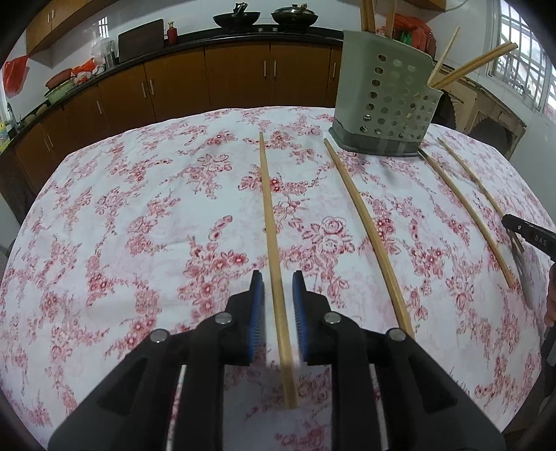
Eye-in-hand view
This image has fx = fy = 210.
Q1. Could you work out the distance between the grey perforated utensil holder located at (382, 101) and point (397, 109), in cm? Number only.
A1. 2.3

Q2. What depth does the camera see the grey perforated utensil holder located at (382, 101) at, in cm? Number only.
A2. 17.9

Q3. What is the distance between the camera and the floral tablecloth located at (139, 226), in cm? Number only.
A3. 15.4

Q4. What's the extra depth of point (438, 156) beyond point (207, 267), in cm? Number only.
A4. 12.1

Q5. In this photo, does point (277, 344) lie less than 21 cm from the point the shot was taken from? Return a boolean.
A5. True

